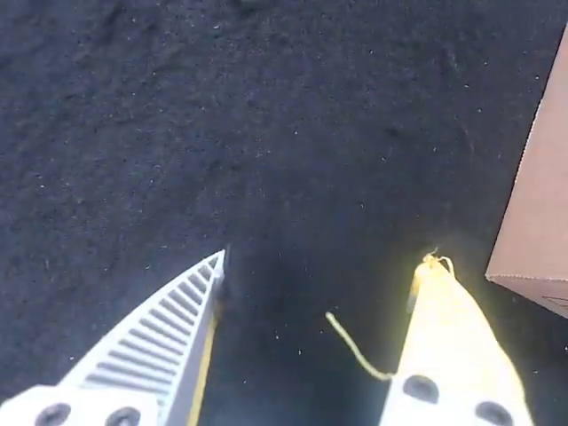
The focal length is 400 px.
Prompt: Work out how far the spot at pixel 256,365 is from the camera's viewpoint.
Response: 170 millimeters.

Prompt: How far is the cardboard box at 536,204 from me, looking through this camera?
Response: 186 millimeters.

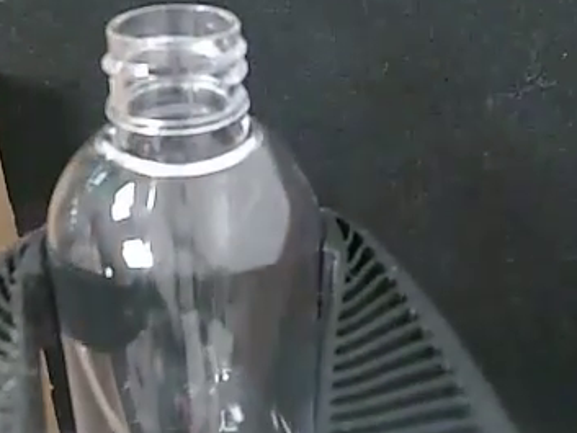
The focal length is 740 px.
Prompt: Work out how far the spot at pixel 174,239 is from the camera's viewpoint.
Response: 108 millimeters.

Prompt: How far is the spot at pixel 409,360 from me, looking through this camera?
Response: 101 millimeters.

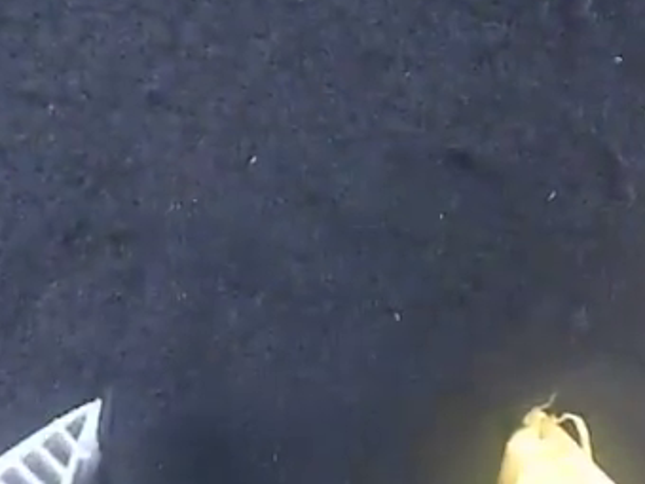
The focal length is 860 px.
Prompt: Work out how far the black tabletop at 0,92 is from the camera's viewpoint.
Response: 171 millimeters.

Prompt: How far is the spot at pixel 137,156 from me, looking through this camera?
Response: 177 millimeters.

